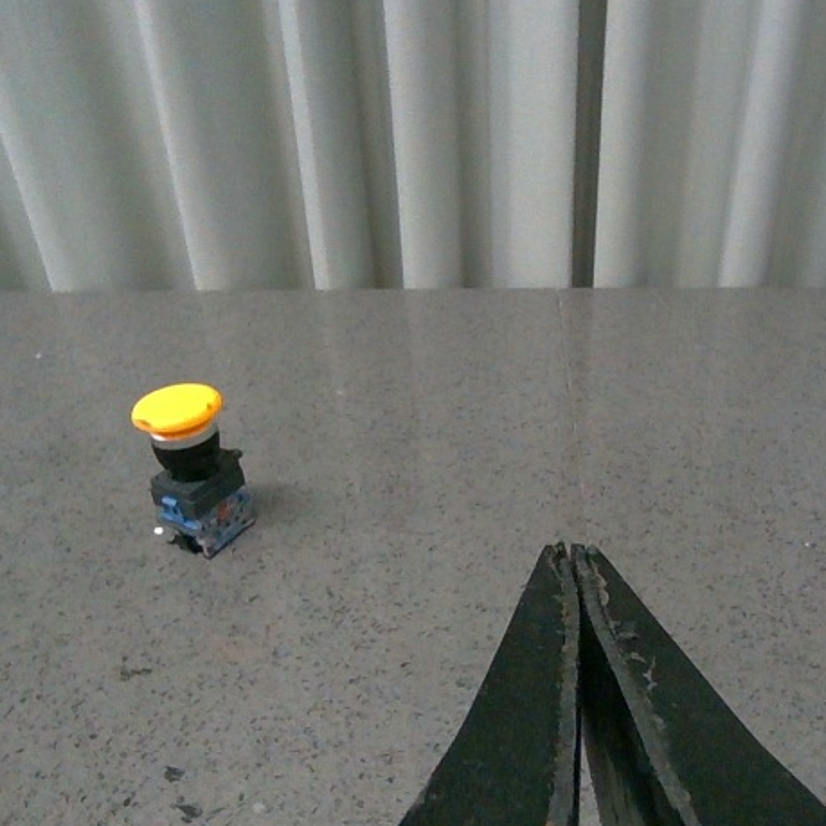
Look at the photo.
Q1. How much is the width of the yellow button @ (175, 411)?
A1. About 1.5 inches.

